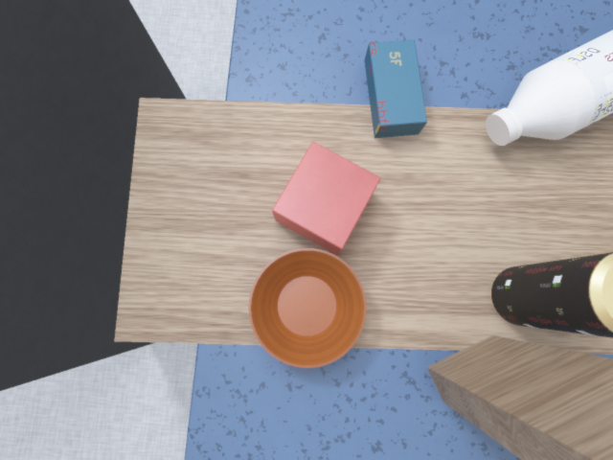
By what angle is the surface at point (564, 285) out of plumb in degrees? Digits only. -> 0
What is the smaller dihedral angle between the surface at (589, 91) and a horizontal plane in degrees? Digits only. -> 19
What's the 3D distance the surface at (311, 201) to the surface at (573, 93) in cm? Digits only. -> 23
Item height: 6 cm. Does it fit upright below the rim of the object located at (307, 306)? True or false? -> false
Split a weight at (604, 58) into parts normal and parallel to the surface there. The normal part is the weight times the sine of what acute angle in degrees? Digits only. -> 77
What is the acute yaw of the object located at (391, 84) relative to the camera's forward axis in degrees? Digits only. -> 10
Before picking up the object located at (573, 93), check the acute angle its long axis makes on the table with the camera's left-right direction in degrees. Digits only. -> 28
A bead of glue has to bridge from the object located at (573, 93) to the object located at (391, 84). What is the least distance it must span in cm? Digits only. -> 5
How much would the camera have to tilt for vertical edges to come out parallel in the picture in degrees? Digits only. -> 80
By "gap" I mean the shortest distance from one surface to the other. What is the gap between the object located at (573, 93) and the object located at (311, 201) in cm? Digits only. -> 12
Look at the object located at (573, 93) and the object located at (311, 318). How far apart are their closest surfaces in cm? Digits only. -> 18
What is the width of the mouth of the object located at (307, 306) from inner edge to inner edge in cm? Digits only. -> 9
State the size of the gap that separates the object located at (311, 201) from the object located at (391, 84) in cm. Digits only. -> 5
